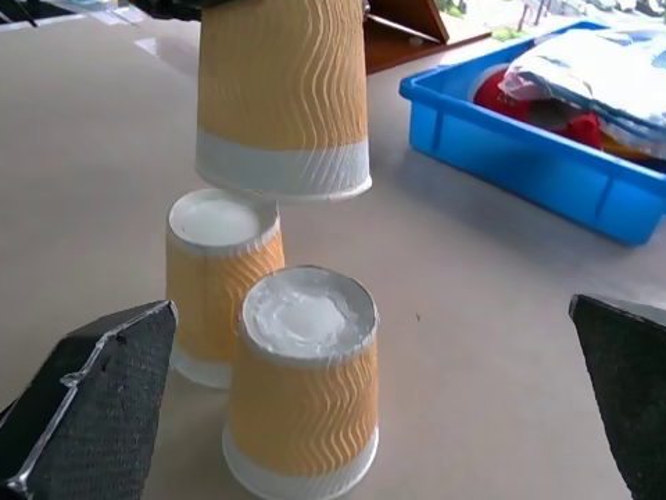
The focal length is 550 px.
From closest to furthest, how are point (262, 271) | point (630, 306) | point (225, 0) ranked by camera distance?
point (630, 306) < point (225, 0) < point (262, 271)

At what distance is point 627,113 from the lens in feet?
1.36

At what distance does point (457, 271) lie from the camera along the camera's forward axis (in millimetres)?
373

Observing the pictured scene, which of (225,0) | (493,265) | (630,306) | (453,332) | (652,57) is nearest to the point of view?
(630,306)

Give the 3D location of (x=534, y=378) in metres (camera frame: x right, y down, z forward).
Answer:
(0.112, 0.071, 0.305)

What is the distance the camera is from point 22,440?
0.06 m

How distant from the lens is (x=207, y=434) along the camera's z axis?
0.26 meters

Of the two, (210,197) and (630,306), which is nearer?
(630,306)

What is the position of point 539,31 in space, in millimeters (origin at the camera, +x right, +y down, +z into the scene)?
(222, -236, 592)

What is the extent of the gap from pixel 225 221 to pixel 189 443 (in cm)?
10.6

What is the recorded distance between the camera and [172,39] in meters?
0.68

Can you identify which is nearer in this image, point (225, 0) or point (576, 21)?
point (225, 0)

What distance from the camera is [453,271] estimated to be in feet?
1.22

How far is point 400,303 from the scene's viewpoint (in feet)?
1.12

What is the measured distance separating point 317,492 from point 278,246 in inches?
4.39

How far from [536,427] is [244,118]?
20.9 centimetres

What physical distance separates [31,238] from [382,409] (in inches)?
10.15

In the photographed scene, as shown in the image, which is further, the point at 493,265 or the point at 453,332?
the point at 493,265

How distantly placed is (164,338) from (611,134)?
1.395 ft

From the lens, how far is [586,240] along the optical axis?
0.41 m

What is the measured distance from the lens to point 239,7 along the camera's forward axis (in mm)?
188

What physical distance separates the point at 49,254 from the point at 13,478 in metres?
0.33

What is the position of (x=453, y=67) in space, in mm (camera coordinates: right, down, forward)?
(109, -166, 500)
